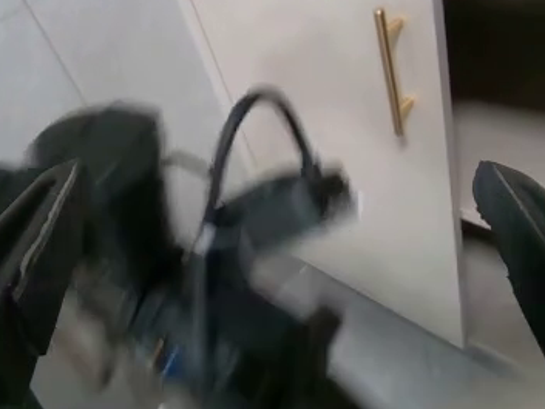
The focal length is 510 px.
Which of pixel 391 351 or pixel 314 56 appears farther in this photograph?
pixel 391 351

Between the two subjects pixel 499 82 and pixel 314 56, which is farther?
pixel 499 82

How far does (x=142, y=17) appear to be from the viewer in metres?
0.71

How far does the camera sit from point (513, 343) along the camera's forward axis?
788 millimetres

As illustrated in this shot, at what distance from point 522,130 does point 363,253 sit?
308mm

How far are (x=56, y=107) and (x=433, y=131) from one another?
0.49 metres

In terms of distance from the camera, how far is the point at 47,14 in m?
0.62

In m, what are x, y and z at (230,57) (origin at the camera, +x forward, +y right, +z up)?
(0.727, -0.060, 0.213)

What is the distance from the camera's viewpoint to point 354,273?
947 millimetres

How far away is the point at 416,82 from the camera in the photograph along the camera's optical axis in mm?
523

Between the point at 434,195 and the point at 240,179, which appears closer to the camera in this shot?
the point at 434,195

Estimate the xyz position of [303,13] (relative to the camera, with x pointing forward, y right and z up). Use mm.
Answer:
(561, 34, 214)

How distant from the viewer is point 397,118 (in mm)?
554

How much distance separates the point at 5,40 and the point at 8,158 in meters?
0.15

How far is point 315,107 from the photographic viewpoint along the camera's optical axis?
2.206 ft

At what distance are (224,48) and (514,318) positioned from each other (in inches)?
23.84

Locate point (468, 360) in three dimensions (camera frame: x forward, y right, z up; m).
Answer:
(0.922, 0.345, -0.274)

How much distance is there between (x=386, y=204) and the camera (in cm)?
72.3

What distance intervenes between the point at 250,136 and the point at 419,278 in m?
0.35

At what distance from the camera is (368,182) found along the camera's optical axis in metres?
0.72

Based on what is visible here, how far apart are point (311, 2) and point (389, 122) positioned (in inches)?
6.55
